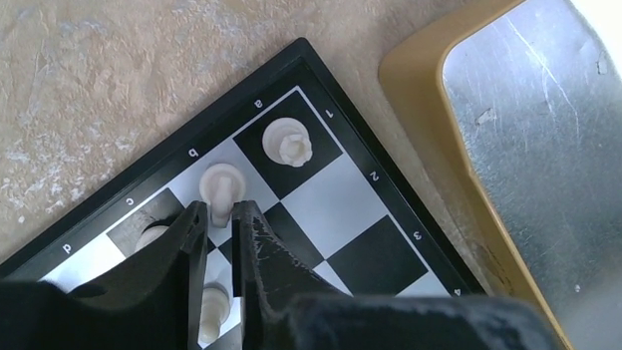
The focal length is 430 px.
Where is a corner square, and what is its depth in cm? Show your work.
Pixel: (284, 177)
Endpoints: (256, 169), (320, 120)
Span in the image = sqrt((320 - 256)^2 + (169 - 120)^2) = 81 px
True span: about 3.2 cm
Depth = focal length * true span / span in the image = 430 * 3.2 / 81 = 17.0 cm
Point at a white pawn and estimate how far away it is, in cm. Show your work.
Pixel: (287, 146)
Endpoints: (283, 163), (293, 118)
Span in the image = sqrt((293 - 283)^2 + (163 - 118)^2) = 46 px
True span: about 1.7 cm
Depth = focal length * true span / span in the image = 430 * 1.7 / 46 = 15.9 cm
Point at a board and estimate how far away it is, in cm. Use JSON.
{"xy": [349, 217], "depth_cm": 17.4}
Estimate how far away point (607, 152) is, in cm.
19.0
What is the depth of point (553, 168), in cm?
19.0
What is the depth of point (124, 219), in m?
0.17
